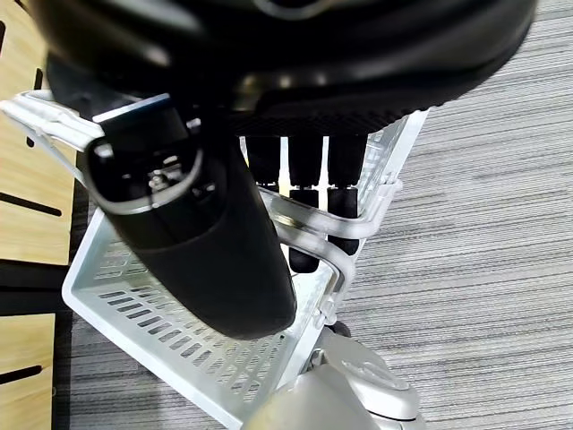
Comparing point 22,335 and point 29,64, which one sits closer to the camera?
point 22,335

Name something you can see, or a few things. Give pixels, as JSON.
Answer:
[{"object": "basket", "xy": [134, 305]}]

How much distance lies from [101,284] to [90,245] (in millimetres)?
53

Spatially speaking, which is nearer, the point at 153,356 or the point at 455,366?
the point at 153,356

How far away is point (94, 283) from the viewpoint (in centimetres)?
31.4

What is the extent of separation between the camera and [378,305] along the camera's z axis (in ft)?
1.82

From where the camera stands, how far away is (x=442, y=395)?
0.51 metres

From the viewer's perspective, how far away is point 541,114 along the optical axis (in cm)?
59.0

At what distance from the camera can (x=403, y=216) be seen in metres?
0.58

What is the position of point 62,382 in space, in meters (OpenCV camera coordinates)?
(-0.500, 0.358, 0.602)

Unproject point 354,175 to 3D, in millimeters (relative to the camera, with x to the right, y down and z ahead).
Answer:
(27, -19, 106)

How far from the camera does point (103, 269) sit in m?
0.32

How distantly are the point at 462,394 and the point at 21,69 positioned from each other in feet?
3.51

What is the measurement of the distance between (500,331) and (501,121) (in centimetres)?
44.7

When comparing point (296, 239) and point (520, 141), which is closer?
point (296, 239)

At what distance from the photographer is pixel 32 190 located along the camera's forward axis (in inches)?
21.07

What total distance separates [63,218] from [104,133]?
71.1 centimetres

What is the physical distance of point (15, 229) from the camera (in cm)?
49.2
